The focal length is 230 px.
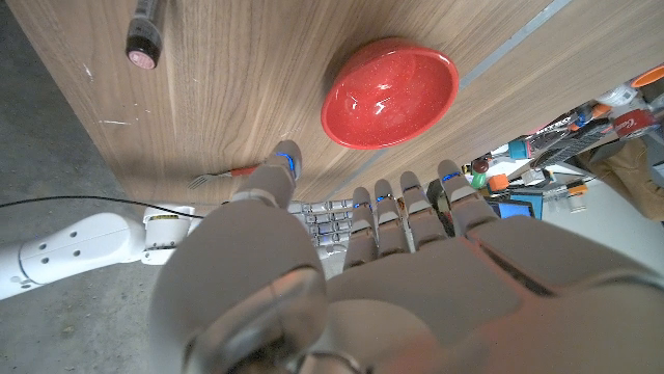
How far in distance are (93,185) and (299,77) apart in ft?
2.69

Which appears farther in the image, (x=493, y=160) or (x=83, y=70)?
(x=493, y=160)

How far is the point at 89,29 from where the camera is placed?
0.21 metres

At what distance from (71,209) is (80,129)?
0.25 meters

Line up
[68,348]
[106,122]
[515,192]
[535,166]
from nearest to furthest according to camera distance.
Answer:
[106,122] < [68,348] < [535,166] < [515,192]

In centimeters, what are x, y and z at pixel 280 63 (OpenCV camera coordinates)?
(-6.1, -14.4, 26.9)

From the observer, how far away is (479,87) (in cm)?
34.3

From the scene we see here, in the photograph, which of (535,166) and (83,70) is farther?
(535,166)

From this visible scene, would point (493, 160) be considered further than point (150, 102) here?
Yes

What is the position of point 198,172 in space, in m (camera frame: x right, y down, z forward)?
(-0.278, -0.048, 0.475)

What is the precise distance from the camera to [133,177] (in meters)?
0.46

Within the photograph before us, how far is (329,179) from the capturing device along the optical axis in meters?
0.57

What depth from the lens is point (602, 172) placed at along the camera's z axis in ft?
3.95

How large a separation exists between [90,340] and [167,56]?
2.487ft

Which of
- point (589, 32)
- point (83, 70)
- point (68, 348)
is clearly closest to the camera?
point (83, 70)

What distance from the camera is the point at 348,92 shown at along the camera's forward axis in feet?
1.03

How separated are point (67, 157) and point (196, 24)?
0.83 m

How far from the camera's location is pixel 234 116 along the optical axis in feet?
1.11

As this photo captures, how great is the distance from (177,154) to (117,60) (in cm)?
18.1

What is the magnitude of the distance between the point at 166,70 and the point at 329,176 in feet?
1.16

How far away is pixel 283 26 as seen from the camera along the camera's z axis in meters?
0.23

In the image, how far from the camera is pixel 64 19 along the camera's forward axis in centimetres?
20.5

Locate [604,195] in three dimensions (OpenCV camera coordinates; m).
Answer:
(1.743, -0.016, 1.478)
